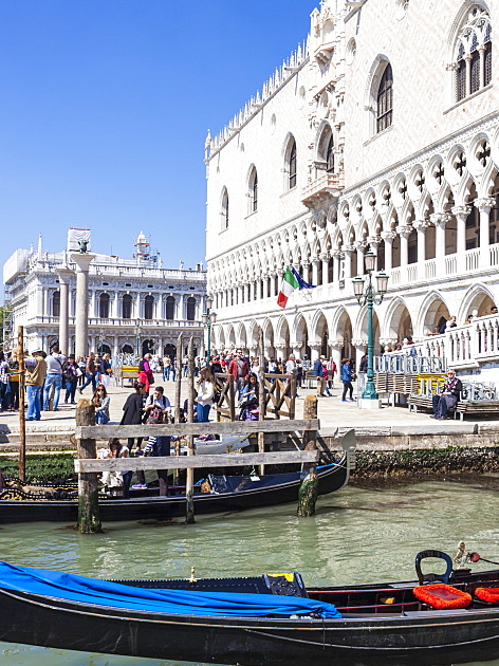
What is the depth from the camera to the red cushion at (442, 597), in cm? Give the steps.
Opposite edges: (415, 596), (471, 596)
Actual size parallel to the image plane ≈ 31.9 cm
Apparent size = 471 − 415 = 56 px
Focal length ≈ 780 px
Depth = focal length × actual size ÷ apparent size = 780 × 31.9 ÷ 56 = 444.3 cm
